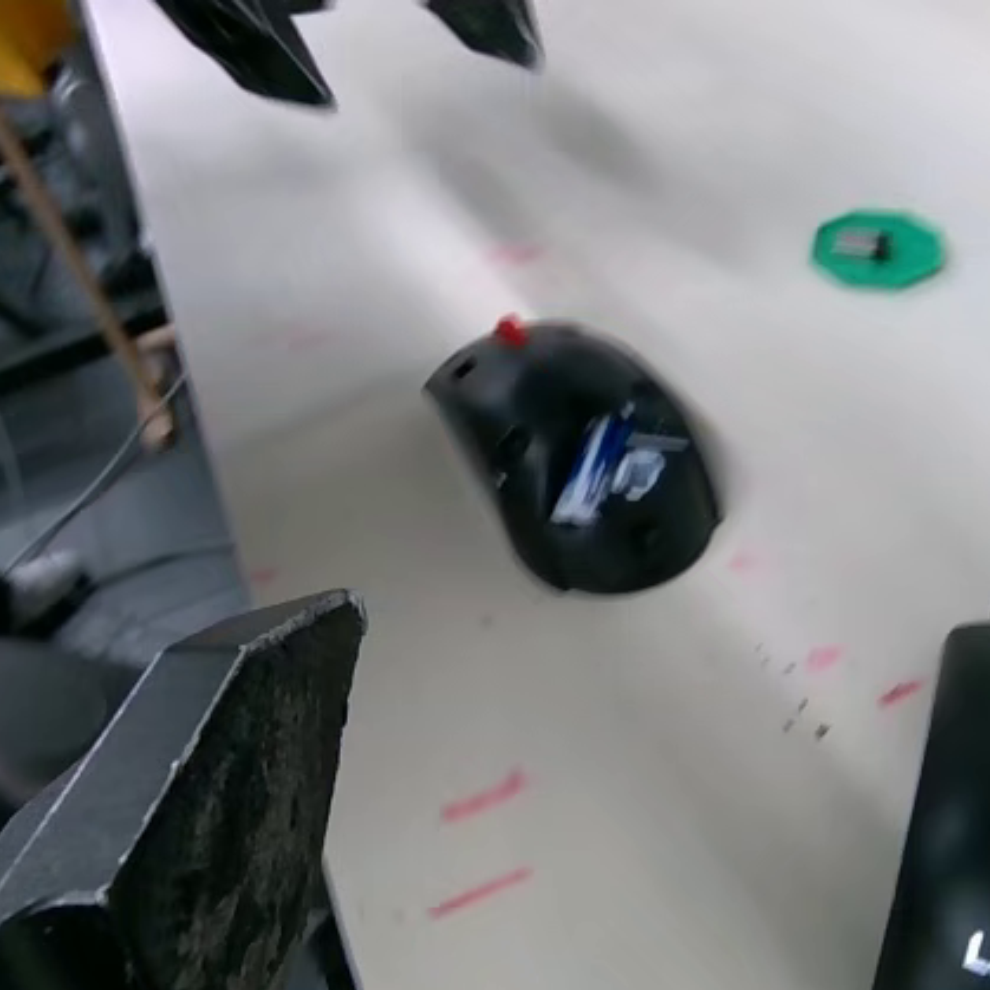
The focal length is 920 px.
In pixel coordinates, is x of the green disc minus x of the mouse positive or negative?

Positive

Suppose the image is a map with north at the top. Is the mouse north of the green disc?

No

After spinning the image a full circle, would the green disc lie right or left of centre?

Right

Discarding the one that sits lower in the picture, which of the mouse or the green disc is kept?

The green disc

